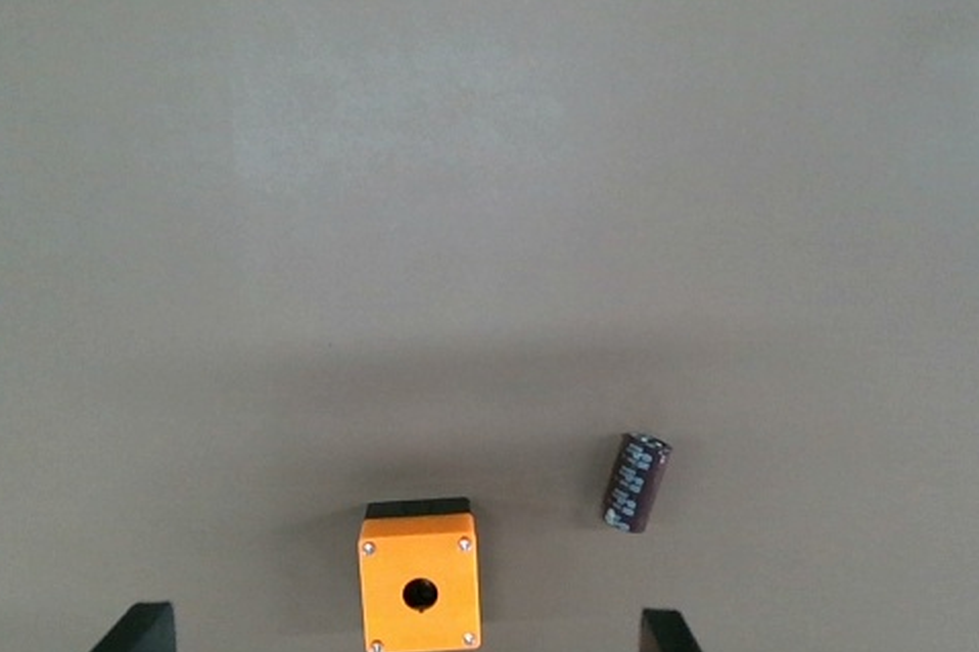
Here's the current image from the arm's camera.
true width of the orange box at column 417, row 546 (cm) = 7.2
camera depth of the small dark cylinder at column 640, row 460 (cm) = 52.0
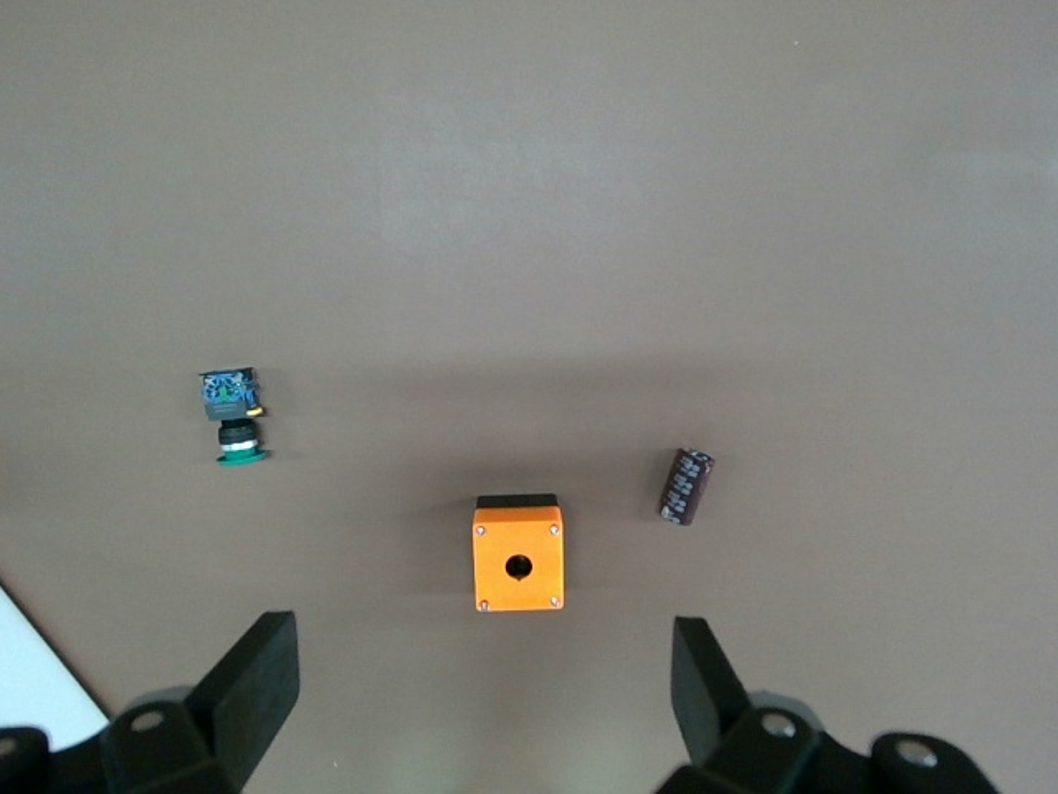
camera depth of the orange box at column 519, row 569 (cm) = 53.4
